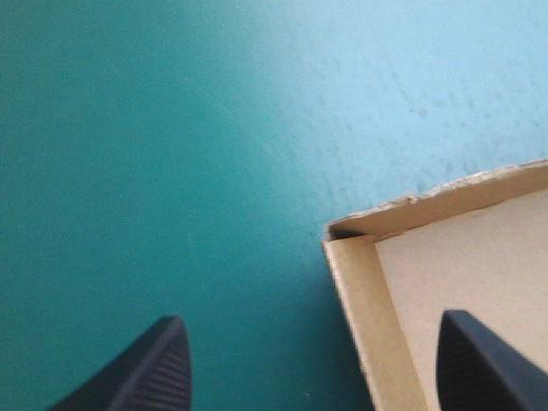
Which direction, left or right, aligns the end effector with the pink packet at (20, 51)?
no pink packet visible
How far do I shift left or right to line up with the box at (502, 271)? Round it.
right: 0.10 m
